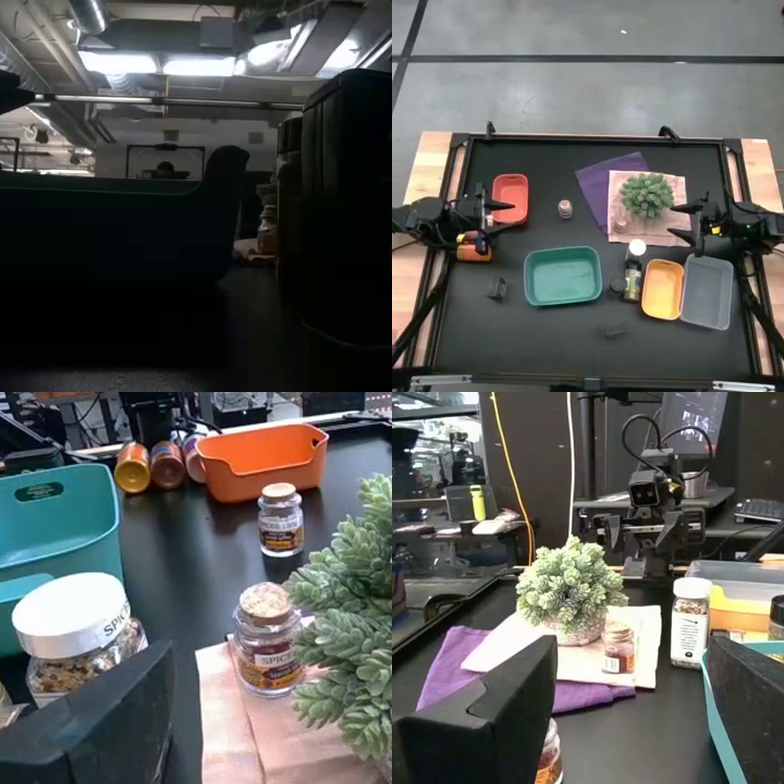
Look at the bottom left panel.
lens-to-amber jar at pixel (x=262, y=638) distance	24 cm.
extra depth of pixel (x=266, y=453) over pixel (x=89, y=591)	40 cm.
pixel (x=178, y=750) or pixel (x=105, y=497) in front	Pixel (x=178, y=750).
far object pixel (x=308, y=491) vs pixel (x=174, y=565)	Pixel (x=308, y=491).
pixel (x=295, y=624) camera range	24 cm.
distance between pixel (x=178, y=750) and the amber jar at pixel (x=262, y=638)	7 cm.
